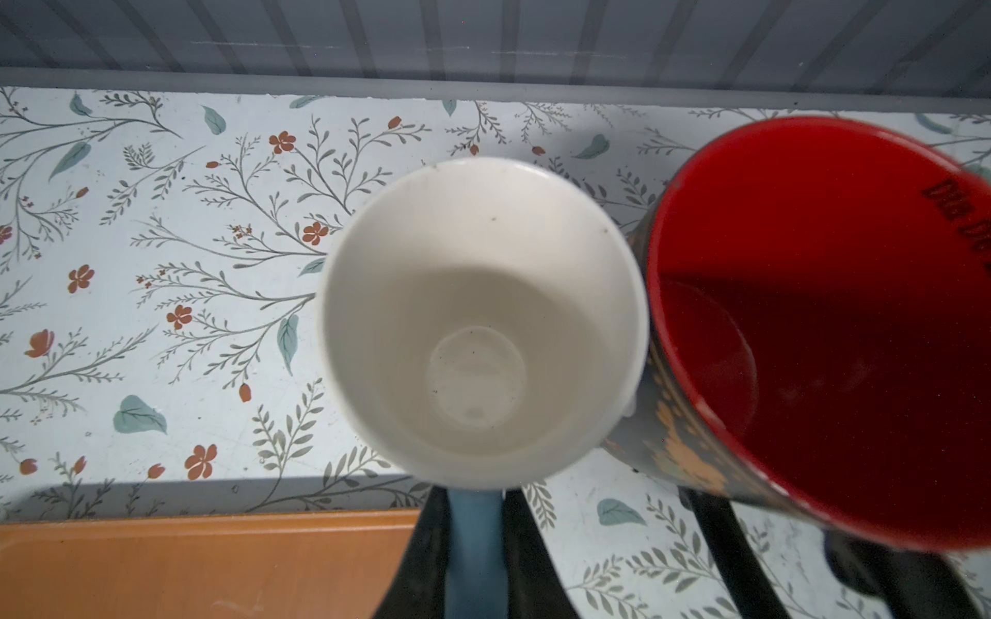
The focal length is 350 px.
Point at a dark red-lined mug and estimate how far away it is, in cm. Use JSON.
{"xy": [813, 239], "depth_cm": 12.9}
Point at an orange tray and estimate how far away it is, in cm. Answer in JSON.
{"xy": [294, 564], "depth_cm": 16.3}
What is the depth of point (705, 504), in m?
0.15
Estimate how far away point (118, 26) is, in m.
0.27
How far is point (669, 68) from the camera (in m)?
0.26
